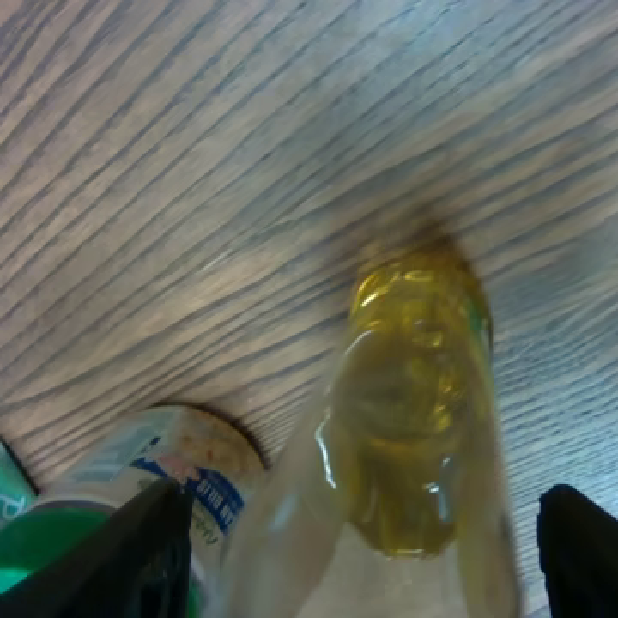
Prompt: With 5 centimetres more along my pointing direction, would I still be short of the bottle at (381, 430)?
Response: Yes

